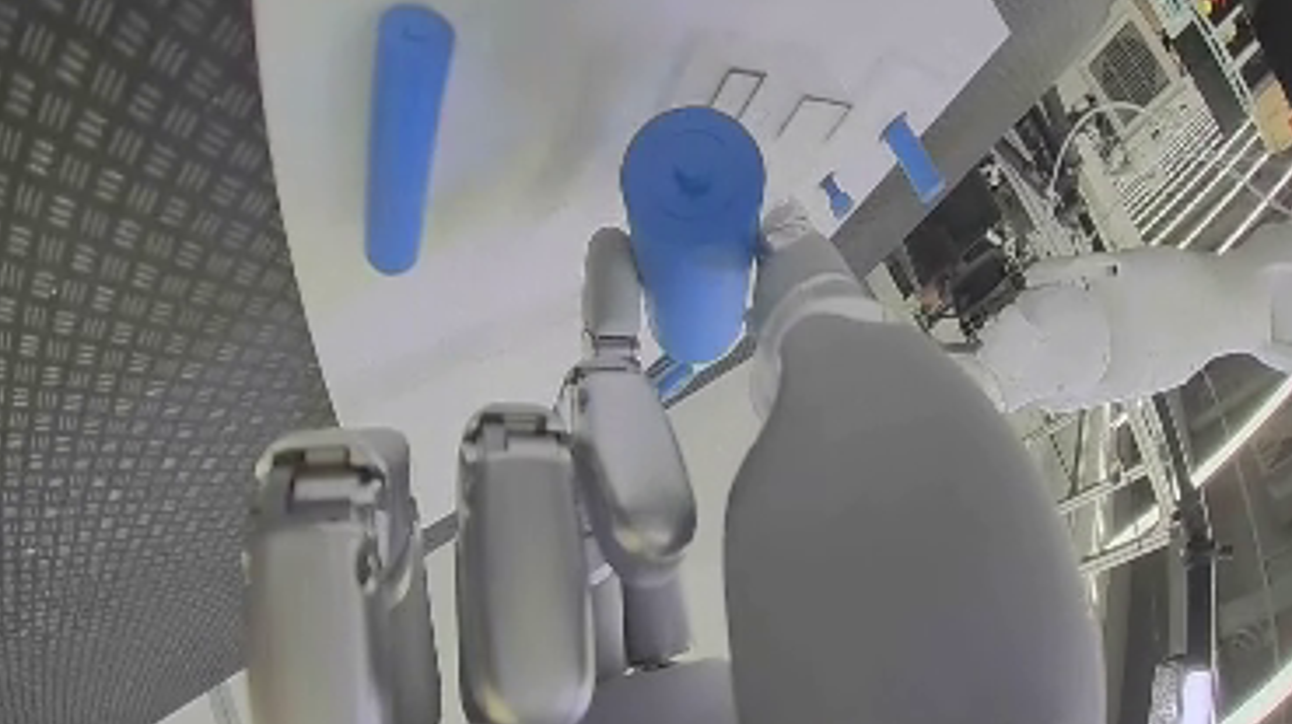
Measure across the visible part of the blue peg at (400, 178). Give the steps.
Real size ~ 5.0 cm
Edges: (391, 275), (418, 3)
Size in the image = sqrt((418 - 391)**2 + (275 - 3)**2) = 273 px
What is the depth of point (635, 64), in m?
0.12
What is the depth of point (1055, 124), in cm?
59.9
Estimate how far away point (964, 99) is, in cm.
33.1
